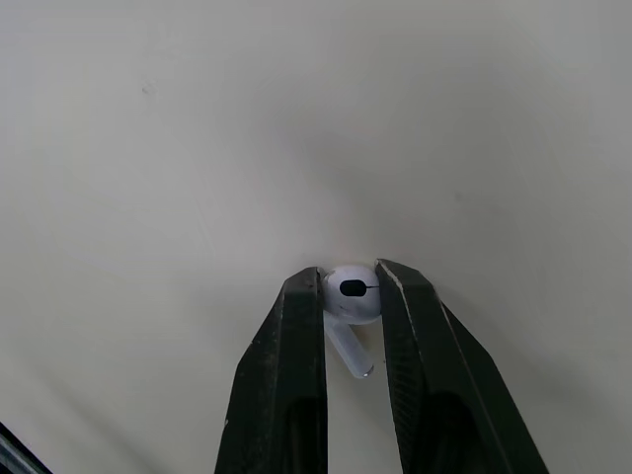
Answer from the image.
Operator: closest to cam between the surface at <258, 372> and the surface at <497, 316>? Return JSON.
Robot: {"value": "surface at <258, 372>"}
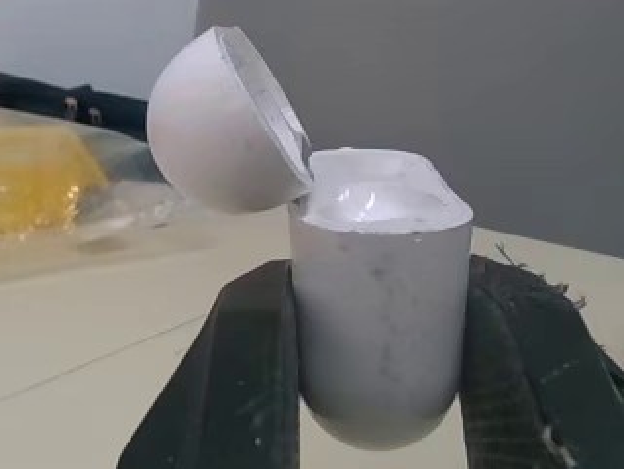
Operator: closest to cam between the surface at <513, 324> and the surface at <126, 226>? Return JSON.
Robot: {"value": "surface at <513, 324>"}
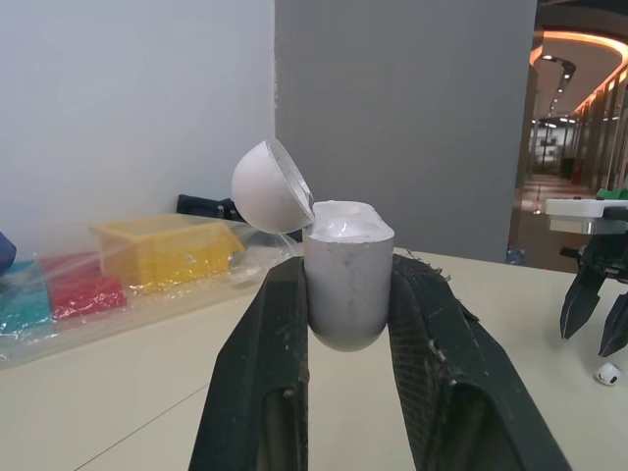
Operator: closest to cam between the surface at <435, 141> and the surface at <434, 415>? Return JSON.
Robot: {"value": "surface at <434, 415>"}
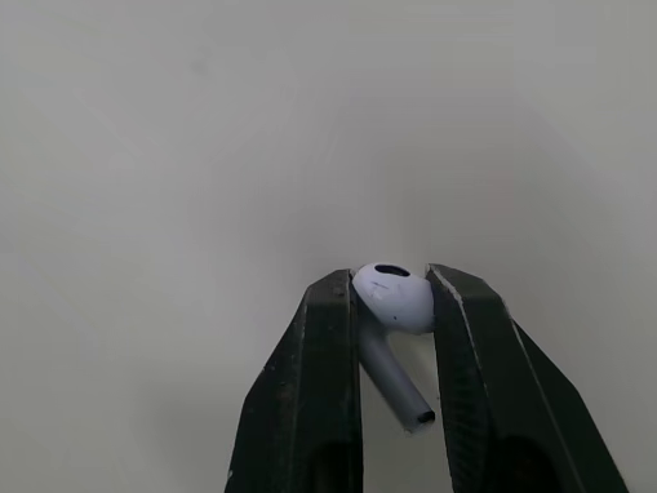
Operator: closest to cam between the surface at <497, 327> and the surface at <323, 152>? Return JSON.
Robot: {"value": "surface at <497, 327>"}
